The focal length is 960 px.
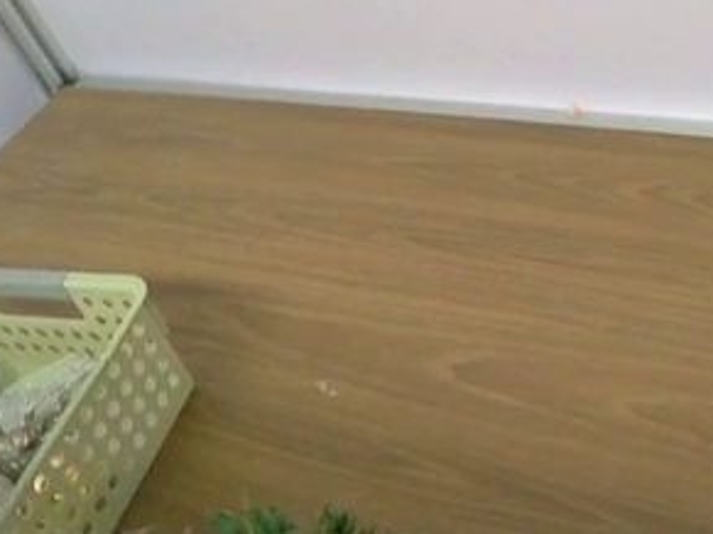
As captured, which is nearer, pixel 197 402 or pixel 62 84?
pixel 197 402

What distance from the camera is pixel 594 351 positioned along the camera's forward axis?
533mm

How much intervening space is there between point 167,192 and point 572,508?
1.467 ft

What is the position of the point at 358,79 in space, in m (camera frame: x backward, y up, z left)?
(-0.820, 0.152, -0.005)

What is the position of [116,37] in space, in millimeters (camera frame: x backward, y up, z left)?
(-943, 205, 213)

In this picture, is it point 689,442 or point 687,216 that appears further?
point 687,216

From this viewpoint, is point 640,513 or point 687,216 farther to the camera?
point 687,216

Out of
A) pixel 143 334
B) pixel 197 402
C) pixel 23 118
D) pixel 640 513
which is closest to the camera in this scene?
pixel 640 513

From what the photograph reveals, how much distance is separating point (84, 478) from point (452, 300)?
236 mm

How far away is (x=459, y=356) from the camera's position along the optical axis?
0.564 m

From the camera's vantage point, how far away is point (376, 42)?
0.781 meters

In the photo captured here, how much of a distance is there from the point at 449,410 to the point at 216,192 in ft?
1.018

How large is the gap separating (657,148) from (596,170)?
0.044m

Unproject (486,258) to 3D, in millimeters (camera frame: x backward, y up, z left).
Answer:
(-616, 5, -84)

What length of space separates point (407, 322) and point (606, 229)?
0.139 metres

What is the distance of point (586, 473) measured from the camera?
18.77 inches

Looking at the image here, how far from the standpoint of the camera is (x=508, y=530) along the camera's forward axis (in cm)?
46.9

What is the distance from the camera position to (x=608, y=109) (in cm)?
70.3

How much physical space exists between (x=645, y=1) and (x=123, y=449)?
1.405ft

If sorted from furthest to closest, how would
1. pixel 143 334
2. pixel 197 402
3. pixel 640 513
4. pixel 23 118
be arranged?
pixel 23 118, pixel 197 402, pixel 143 334, pixel 640 513

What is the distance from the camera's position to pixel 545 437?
19.72 inches

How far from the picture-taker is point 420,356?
1.886 ft

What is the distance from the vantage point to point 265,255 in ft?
2.268
